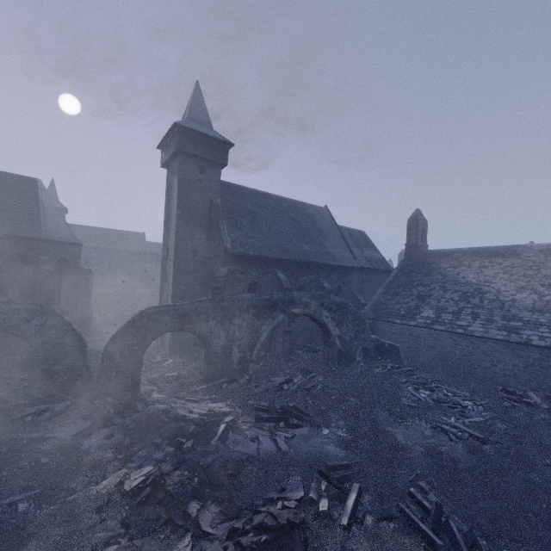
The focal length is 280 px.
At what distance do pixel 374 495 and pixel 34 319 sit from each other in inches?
515

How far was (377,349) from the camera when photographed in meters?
19.3

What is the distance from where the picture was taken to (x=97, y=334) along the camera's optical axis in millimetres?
22125

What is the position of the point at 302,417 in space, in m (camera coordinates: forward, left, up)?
(10.49, -1.03, -5.39)

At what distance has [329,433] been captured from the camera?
10008 mm

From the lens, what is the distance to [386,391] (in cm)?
1397

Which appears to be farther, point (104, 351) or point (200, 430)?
point (104, 351)

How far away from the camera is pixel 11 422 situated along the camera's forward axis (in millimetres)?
9062

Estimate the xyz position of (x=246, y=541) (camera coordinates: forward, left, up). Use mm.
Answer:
(4938, 517, -4775)

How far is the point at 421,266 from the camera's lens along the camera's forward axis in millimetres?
24453

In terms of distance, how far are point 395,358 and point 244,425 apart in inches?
486

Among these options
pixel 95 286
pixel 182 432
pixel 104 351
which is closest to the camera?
pixel 182 432

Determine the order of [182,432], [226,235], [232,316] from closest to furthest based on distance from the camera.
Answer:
1. [182,432]
2. [232,316]
3. [226,235]

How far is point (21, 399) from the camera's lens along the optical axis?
10.7 meters

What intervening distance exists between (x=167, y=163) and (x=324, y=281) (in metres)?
15.0

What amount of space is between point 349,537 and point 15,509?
7.38 metres

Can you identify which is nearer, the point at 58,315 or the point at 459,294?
the point at 58,315

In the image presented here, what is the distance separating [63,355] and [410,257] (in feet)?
87.4

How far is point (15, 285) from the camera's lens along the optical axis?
1842cm

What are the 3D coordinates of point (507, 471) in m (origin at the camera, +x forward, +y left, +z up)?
(7.75, -6.53, -5.51)

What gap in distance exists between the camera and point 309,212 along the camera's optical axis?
26.5 m

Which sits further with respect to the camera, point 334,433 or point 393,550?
point 334,433

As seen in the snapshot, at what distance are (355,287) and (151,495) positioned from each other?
2195cm
